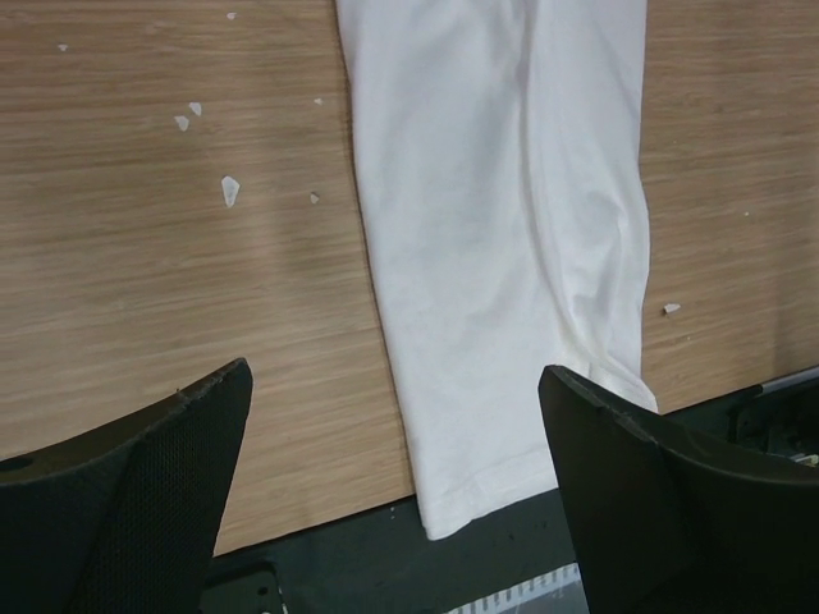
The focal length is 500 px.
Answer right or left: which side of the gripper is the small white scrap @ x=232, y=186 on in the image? Left.
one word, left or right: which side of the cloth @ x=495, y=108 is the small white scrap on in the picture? Left.
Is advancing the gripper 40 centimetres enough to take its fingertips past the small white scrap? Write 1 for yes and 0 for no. 1
